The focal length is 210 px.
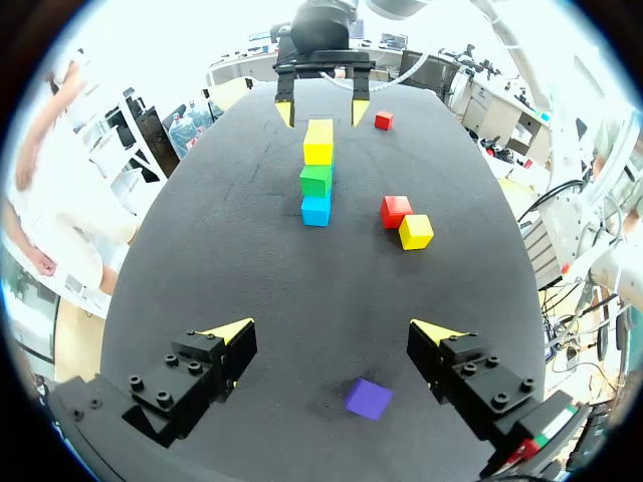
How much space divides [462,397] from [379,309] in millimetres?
165

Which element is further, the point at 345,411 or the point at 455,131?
the point at 455,131

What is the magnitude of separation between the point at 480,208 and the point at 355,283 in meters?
0.250

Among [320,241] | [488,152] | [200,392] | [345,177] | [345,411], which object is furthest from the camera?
[488,152]

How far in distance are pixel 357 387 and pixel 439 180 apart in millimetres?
323

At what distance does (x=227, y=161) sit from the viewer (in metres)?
0.343

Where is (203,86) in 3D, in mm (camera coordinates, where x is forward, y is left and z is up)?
(1768, 1647, 2047)

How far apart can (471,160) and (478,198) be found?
0.126 meters

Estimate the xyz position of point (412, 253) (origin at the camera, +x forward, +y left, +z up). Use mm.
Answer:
(242, -98, -10)

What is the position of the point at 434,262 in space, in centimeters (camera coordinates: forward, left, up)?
(23.5, -12.6, -2.1)

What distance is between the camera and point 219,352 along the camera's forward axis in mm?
65

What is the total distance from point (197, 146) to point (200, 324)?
412 mm

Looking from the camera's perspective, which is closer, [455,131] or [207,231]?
[207,231]

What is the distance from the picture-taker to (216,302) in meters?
0.211

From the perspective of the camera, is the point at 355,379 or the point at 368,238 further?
the point at 368,238

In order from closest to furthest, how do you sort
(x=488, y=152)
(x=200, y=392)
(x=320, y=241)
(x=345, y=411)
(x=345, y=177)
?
(x=200, y=392) < (x=345, y=411) < (x=320, y=241) < (x=345, y=177) < (x=488, y=152)

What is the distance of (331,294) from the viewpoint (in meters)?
0.218

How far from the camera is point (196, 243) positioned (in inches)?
9.90

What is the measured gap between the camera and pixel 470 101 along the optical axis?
138.2 centimetres

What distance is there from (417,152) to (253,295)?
36.6 centimetres

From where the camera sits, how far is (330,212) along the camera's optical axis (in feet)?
0.865

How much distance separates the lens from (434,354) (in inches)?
2.81

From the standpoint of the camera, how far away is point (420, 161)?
0.336 m
